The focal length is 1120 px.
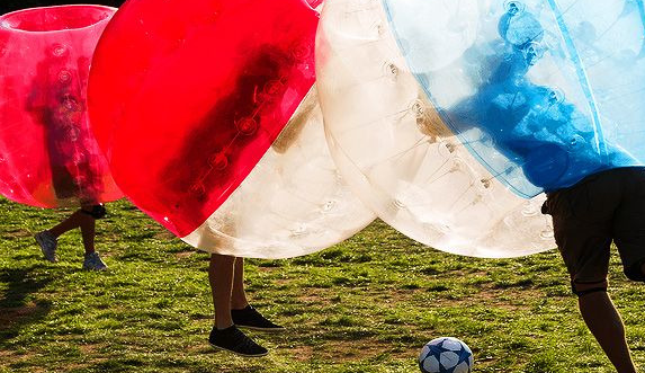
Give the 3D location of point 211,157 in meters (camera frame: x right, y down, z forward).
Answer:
(-0.54, -0.14, 5.44)

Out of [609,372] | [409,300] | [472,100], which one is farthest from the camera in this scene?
[409,300]

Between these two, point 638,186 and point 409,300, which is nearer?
point 638,186

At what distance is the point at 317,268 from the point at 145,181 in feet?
12.2

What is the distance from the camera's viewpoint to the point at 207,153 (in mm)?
5432

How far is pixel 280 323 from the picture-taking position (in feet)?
24.3

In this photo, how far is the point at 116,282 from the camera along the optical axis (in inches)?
348

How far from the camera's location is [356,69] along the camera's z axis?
4.97 metres

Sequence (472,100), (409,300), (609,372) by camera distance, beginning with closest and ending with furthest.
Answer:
1. (472,100)
2. (609,372)
3. (409,300)

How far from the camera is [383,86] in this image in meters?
4.93

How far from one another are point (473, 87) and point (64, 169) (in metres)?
4.08

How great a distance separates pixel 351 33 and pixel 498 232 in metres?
1.12

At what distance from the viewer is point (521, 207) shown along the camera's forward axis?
5.04 meters

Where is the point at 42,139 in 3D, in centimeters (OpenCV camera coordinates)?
(-196, -33, 797)

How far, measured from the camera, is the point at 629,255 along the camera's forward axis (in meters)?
4.97

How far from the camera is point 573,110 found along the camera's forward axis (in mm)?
4599

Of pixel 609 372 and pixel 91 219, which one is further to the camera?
pixel 91 219

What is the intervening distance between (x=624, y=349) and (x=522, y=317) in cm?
203

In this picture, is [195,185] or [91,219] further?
[91,219]

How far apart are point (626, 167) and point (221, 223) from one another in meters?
2.00

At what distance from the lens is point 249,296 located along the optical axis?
323 inches

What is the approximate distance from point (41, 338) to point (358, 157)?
3.17 m

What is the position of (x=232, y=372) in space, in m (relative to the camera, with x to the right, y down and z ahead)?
(-0.50, 1.04, 6.33)
